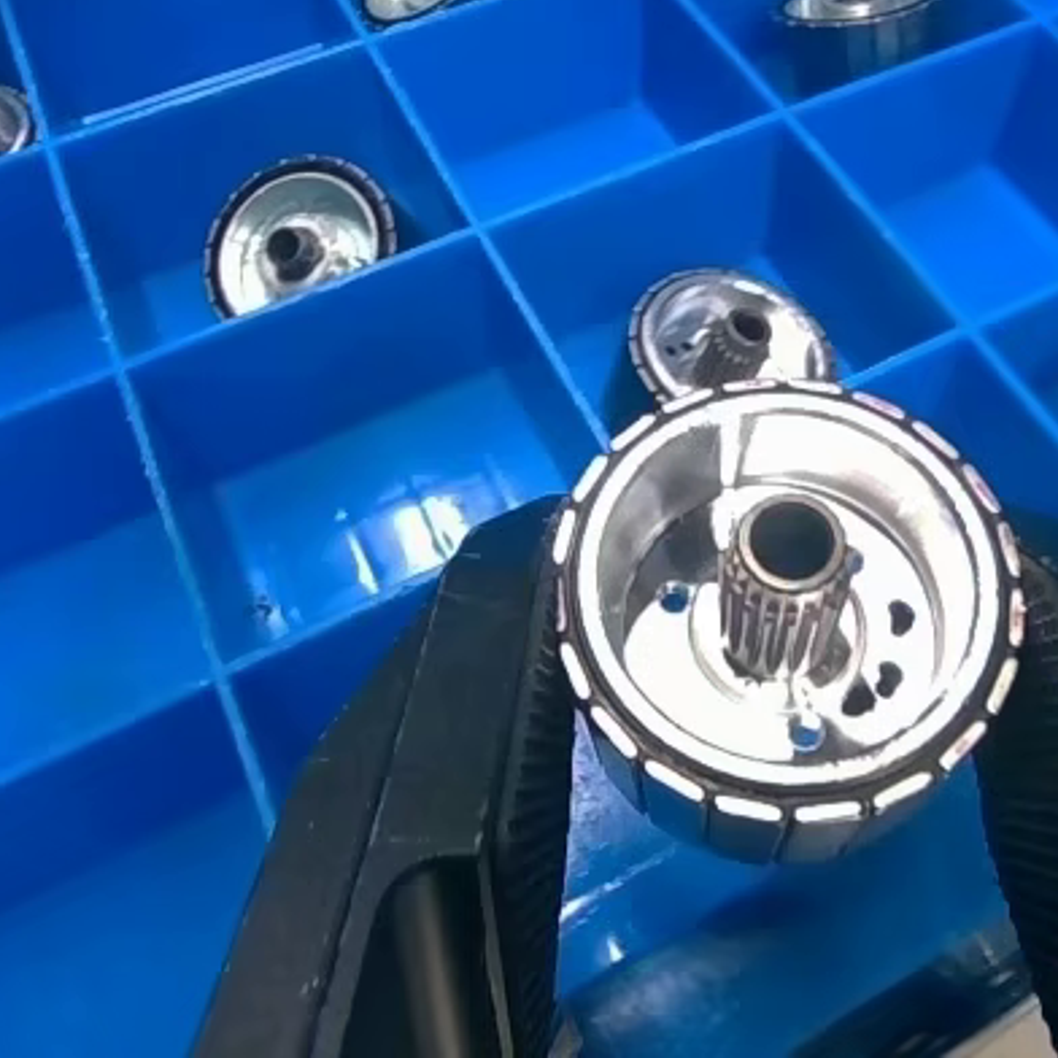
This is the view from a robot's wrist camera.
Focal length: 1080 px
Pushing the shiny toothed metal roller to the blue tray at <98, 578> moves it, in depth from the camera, farther
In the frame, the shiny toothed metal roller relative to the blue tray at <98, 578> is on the right.
